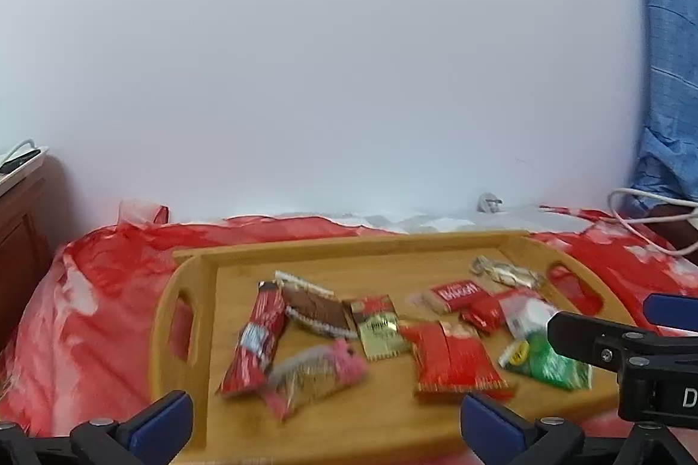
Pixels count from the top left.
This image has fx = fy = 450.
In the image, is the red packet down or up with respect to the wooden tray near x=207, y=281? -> down
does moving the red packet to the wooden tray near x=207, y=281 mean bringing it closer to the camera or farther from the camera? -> farther
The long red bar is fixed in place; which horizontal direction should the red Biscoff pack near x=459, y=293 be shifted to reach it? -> left
